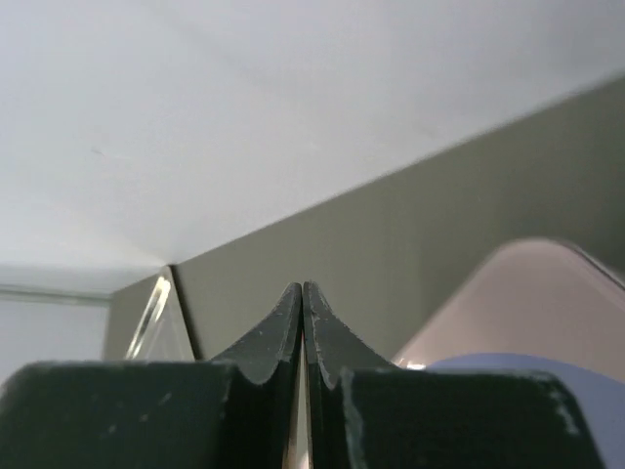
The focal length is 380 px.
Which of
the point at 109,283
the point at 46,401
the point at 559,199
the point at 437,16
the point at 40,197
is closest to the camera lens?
the point at 46,401

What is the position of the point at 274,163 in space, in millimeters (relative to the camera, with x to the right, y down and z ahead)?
(-28, -55, 283)

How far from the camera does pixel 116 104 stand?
0.703 feet

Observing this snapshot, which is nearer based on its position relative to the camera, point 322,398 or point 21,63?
point 322,398

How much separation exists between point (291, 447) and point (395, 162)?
0.224m

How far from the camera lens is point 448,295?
0.212 m

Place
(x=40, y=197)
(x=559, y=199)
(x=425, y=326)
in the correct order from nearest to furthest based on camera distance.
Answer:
(x=559, y=199)
(x=425, y=326)
(x=40, y=197)

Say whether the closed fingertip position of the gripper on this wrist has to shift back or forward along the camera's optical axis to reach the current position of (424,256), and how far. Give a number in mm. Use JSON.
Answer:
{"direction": "forward", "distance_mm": 81}

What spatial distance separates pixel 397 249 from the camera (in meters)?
0.247

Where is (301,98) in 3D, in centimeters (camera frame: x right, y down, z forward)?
(-0.6, -7.7, 21.0)

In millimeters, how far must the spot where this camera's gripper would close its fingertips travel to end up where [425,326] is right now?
91

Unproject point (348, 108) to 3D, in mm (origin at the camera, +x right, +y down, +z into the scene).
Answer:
(20, -74, 219)

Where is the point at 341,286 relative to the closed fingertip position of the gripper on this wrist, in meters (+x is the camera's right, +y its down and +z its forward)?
(0.025, 0.016, 0.134)

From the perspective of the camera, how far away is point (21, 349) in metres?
0.827

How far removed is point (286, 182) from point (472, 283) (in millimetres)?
173

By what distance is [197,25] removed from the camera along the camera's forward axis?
162 mm

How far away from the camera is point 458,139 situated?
22.5cm

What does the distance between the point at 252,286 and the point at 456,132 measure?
24.6 centimetres

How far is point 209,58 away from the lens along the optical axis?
180 millimetres

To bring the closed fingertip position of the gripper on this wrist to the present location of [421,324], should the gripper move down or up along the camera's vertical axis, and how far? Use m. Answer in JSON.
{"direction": "down", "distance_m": 0.031}

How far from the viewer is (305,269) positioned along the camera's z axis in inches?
12.70

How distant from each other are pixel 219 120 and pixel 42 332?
2.892 feet

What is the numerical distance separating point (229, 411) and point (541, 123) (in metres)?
0.212

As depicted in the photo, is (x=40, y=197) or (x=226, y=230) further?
(x=226, y=230)

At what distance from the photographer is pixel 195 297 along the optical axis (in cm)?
50.1

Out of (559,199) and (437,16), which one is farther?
(559,199)

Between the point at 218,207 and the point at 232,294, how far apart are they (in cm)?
10.3
